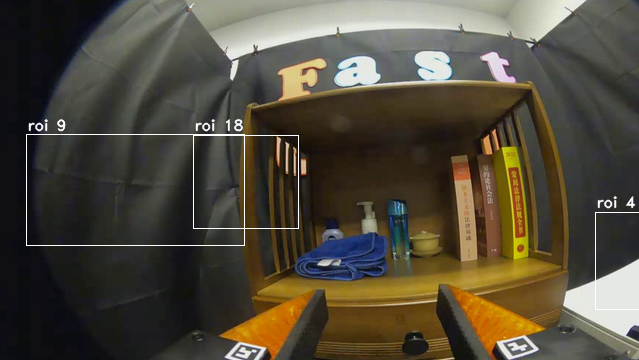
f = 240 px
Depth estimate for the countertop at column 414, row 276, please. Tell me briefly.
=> The depth is 418 millimetres.
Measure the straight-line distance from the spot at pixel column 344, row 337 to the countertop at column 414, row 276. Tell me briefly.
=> Straight line: 200 millimetres.
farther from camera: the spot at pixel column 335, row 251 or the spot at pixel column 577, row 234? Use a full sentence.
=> The spot at pixel column 577, row 234 is the more distant one.
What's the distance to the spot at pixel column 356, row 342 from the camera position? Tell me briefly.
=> About 318 millimetres from the camera.
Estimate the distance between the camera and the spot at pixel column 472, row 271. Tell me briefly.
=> That's 369 millimetres.
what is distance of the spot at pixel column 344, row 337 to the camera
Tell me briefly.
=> 327 millimetres from the camera.
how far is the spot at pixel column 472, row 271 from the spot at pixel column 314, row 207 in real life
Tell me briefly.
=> Roughly 534 millimetres.
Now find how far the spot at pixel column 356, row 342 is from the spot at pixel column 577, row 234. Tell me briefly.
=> Approximately 1234 millimetres.
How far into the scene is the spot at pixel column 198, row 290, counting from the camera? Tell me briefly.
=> Close to 834 millimetres.
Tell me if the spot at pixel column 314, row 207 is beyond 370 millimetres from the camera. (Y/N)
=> Y
